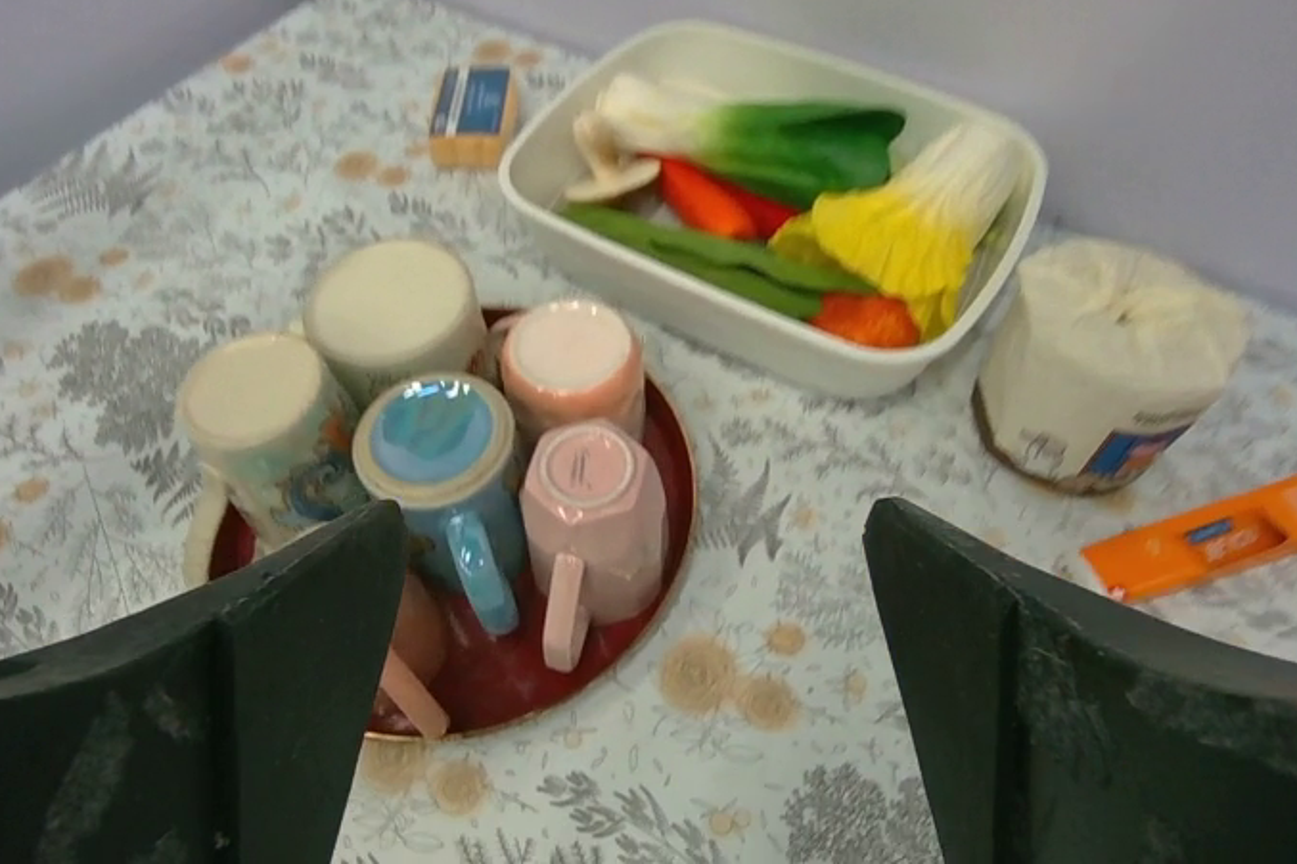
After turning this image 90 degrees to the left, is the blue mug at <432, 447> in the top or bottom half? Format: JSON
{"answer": "bottom"}

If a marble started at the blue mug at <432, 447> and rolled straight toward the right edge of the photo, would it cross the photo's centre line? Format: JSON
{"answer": "yes"}

